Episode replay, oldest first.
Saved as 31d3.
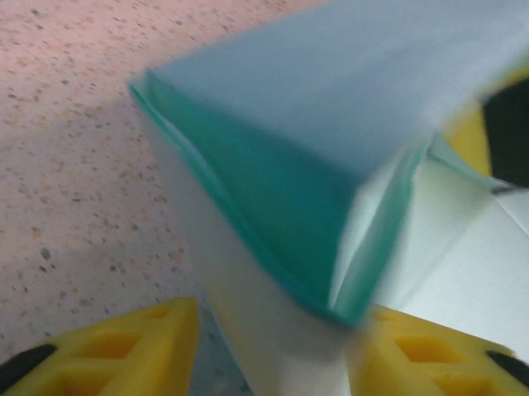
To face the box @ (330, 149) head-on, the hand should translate 0.03 m right and 0.02 m up.
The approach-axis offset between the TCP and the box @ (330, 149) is 0.08 m.
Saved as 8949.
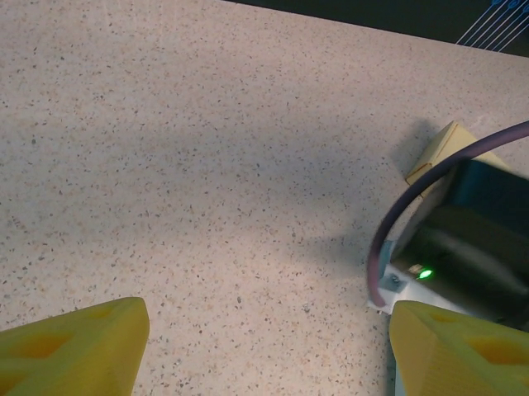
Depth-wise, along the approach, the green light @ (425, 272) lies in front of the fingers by 0.06 m.
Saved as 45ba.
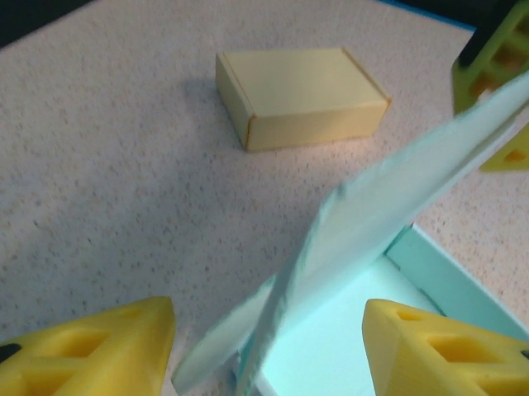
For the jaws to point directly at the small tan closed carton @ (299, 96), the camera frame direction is up.
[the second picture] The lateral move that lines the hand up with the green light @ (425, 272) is 0.08 m right.
